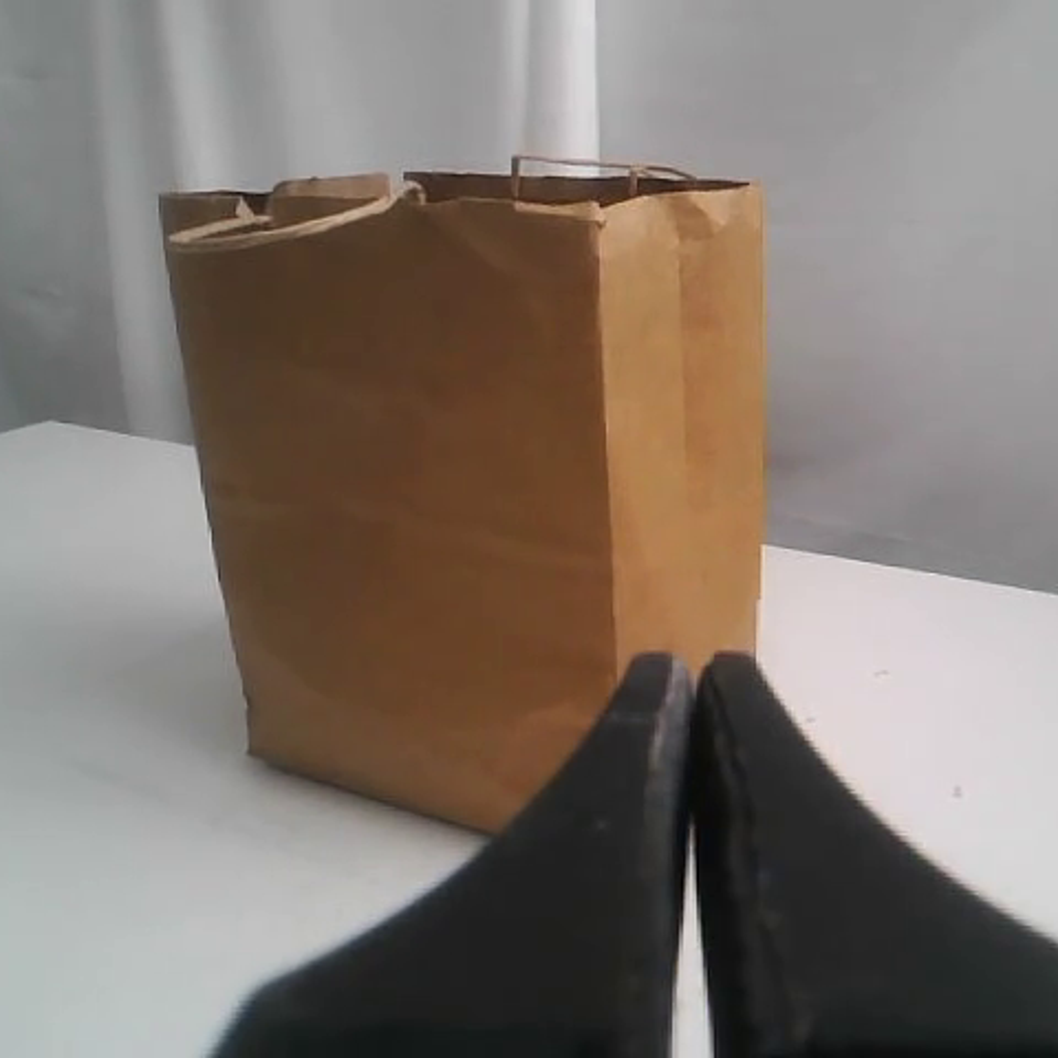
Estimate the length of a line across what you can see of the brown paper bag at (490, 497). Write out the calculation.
Physical size ≈ 24.1 cm
Endpoints: (210, 521), (761, 474)
Apparent size = √((761 − 210)² + (521 − 474)²) = 553 px
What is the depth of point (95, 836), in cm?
48.8
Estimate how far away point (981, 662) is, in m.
0.628
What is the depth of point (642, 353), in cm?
37.6
